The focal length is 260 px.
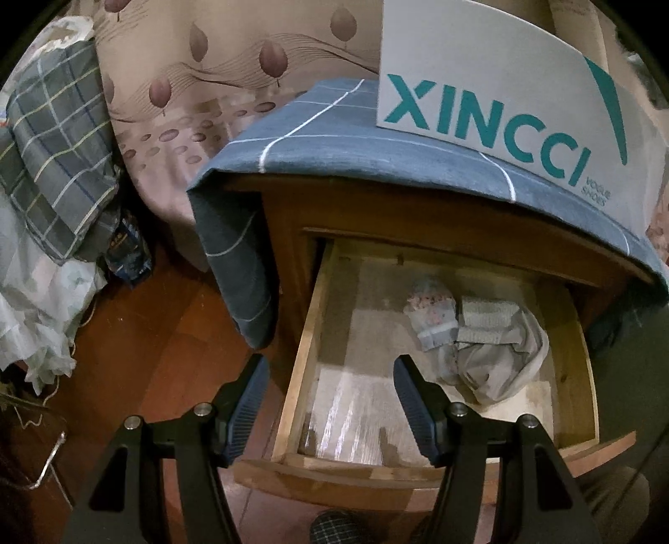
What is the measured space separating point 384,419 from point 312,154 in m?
0.254

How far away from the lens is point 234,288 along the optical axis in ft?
0.810

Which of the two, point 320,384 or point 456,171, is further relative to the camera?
point 320,384

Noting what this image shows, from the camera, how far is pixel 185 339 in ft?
1.932

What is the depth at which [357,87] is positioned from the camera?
0.296m

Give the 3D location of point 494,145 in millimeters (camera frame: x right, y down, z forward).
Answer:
(117, -101, 134)

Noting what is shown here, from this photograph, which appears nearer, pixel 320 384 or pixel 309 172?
pixel 309 172

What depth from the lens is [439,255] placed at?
13.97 inches

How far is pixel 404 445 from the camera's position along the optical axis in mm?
227

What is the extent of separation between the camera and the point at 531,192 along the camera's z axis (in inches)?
3.96

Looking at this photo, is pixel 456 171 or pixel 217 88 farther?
pixel 217 88

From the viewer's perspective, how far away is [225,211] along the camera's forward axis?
17.7 cm

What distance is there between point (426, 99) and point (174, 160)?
1.842 feet

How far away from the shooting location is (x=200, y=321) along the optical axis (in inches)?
24.51

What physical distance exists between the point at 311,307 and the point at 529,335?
0.802 feet

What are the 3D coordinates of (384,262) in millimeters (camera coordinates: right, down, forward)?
(81, -38, 376)

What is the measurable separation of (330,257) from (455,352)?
18.4cm

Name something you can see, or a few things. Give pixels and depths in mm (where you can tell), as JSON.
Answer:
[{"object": "box", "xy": [493, 96], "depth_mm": 107}, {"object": "wooden drawer", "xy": [417, 465]}, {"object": "patterned pale underwear", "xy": [432, 314], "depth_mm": 287}, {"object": "blue checked cloth", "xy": [317, 138], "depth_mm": 124}]
